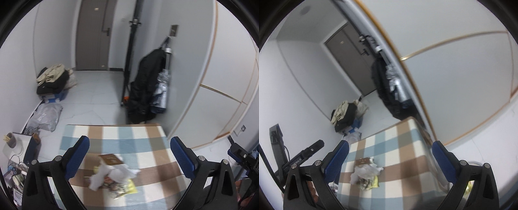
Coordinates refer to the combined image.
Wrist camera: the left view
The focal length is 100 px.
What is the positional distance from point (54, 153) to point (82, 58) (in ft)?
7.152

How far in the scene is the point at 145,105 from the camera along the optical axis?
0.531m

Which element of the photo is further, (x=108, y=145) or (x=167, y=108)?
(x=167, y=108)

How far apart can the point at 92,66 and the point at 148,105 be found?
218.7cm

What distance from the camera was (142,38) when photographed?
2.767 feet

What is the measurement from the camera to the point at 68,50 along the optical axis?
160.5cm

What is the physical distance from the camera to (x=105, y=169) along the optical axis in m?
0.250

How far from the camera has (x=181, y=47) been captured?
33.3 centimetres

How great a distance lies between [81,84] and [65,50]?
914mm

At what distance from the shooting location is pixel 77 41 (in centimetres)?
167.2

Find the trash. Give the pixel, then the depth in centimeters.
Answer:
(113, 176), 22.5 centimeters

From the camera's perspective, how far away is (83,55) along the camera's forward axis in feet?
6.378

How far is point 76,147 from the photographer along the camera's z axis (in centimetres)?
8.0

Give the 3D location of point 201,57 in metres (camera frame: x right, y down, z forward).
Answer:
(0.252, -0.183, 0.245)

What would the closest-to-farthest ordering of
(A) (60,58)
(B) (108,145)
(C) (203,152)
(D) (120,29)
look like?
(B) (108,145) → (C) (203,152) → (A) (60,58) → (D) (120,29)

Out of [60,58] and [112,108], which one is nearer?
[112,108]

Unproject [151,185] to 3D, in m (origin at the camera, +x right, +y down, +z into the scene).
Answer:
(0.074, 0.242, 0.251)

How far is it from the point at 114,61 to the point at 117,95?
1250 mm
